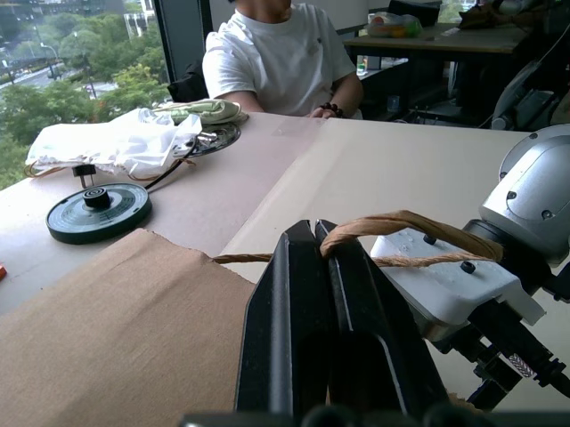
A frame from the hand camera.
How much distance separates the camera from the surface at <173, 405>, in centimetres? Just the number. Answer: 18.2
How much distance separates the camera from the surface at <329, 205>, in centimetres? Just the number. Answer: 44.7
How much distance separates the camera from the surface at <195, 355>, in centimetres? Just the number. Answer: 20.5
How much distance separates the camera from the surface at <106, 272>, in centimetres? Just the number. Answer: 27.2
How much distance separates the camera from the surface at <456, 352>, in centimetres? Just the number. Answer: 23.7
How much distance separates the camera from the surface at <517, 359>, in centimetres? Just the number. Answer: 13.8
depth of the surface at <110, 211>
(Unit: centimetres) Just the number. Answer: 45.1
